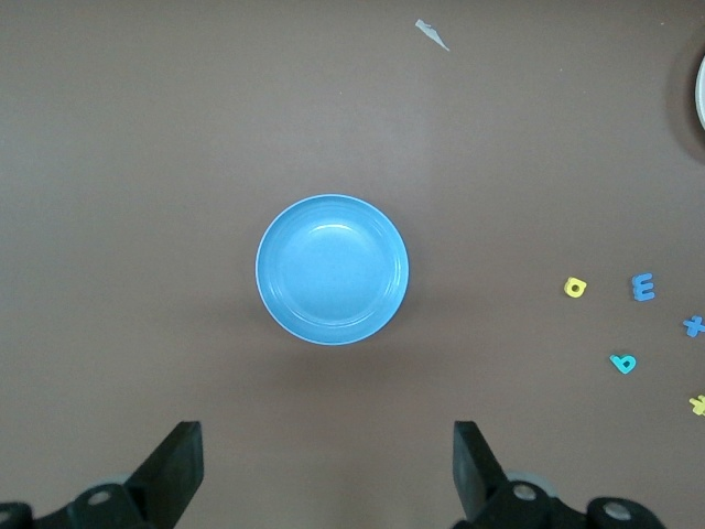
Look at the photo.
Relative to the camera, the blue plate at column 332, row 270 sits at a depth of 23 inches.
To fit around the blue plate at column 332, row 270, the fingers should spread 8 inches.
